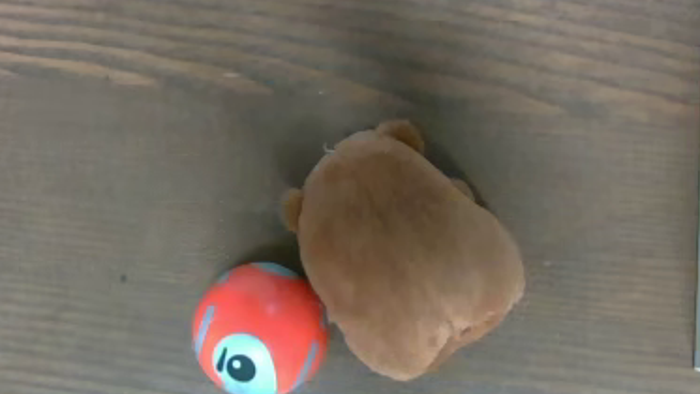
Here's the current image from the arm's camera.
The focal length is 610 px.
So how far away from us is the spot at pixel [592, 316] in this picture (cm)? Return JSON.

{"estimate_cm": 30.2}

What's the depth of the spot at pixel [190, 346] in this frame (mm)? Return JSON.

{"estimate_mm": 297}

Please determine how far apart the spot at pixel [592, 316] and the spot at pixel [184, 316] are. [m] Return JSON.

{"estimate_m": 0.205}

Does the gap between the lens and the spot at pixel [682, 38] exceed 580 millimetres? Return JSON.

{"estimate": false}

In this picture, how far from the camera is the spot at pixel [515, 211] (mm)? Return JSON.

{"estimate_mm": 317}

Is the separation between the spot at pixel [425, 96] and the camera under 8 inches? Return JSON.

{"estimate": false}

